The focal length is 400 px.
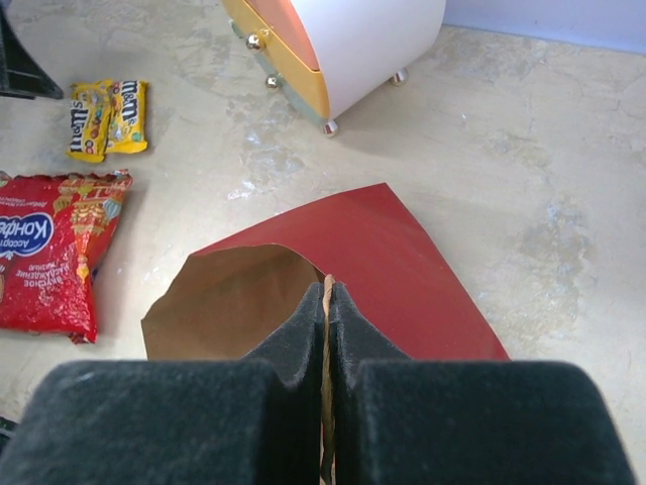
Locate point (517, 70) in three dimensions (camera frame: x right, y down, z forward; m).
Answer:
(0.263, -0.249, 0.550)

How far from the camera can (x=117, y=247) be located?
55.8cm

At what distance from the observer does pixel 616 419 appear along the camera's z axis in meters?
0.433

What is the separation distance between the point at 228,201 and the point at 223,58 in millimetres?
242

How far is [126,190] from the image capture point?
0.579 metres

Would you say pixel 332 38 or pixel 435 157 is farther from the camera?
pixel 435 157

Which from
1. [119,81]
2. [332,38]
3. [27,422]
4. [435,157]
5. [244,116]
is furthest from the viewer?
[119,81]

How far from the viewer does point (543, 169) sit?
0.512 meters

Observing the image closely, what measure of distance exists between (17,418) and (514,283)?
662 millimetres

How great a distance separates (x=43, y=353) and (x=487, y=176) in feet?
2.105

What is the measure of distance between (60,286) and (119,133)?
0.237 m

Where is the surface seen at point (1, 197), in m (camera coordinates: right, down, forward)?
(-0.453, -0.069, 0.540)

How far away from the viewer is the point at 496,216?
0.504 m

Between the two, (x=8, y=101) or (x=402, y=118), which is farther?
(x=8, y=101)

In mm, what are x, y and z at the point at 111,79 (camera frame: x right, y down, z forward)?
(-353, -272, 633)

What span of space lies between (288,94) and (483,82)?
0.901ft

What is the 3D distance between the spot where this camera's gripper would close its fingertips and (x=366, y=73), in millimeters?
352

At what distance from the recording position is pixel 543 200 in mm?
502

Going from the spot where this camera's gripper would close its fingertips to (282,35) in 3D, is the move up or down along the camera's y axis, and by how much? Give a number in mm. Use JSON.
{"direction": "up", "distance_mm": 228}

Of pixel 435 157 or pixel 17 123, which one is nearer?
pixel 435 157

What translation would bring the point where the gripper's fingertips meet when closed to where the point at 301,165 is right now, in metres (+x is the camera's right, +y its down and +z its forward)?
(-0.039, -0.131, 0.405)

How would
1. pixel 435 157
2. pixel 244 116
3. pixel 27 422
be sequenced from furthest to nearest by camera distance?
pixel 244 116 → pixel 435 157 → pixel 27 422

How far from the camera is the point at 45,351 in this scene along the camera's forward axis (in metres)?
0.533

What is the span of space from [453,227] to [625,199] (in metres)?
0.215

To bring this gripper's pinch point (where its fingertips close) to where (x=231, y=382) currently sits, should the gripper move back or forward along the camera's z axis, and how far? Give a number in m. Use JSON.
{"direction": "back", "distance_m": 0.116}

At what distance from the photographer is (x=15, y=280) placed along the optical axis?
49.5cm

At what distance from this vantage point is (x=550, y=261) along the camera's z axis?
1.584 ft
